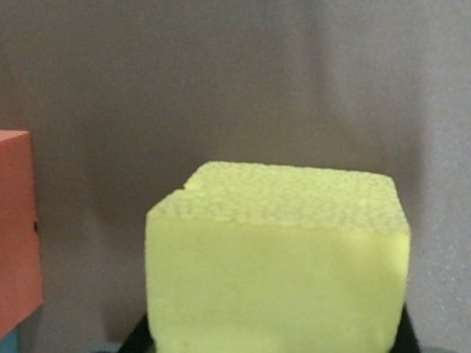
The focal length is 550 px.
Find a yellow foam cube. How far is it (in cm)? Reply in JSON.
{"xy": [278, 262], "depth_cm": 11.7}
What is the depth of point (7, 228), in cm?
16.2
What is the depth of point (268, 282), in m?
0.118
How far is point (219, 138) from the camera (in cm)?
17.4
